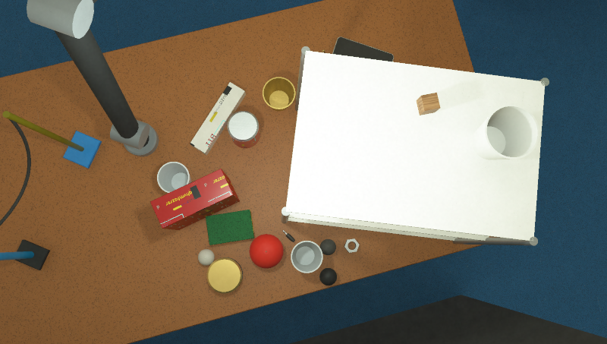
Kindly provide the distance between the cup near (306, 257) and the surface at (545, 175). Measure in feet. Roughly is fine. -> 4 ft
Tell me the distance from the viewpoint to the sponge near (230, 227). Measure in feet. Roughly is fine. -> 5 ft
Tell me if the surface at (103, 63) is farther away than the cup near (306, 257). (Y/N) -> N
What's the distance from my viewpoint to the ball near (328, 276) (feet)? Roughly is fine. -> 5 ft
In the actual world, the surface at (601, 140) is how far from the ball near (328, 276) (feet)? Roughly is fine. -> 5 ft
